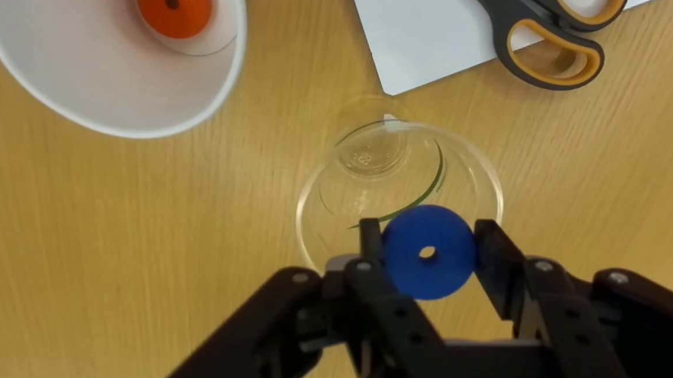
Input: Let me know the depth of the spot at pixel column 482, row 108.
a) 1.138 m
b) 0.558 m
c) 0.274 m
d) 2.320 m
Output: c
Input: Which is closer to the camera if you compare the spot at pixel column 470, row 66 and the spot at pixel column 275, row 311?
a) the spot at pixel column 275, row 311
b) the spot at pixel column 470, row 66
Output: a
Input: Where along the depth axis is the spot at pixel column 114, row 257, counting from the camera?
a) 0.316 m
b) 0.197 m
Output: a
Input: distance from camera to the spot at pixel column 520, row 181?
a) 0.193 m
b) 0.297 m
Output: b
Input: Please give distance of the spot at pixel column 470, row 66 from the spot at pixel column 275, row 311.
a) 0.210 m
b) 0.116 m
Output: a
